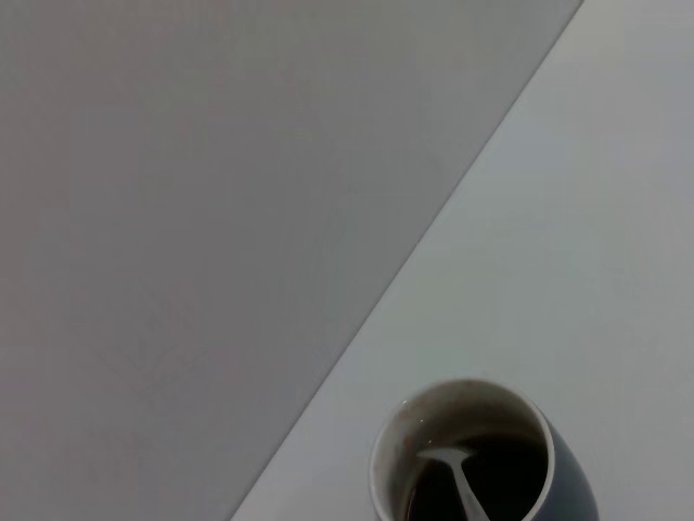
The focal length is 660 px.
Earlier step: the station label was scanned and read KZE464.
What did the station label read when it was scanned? The station label read KZE464.
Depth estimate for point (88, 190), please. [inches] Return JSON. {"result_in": 11.5}
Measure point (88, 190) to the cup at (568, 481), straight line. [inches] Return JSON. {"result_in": 9.3}
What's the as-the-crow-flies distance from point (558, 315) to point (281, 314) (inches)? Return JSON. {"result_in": 6.6}
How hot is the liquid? The photo can't tell.
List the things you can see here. A cup, dark liquid, a white surface and a plain grey area.
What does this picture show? A cup holding a dark liquid, with a pale curved shape showing inside it, stands on a plain white surface beside a grey area.
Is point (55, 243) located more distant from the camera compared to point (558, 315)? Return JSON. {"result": false}
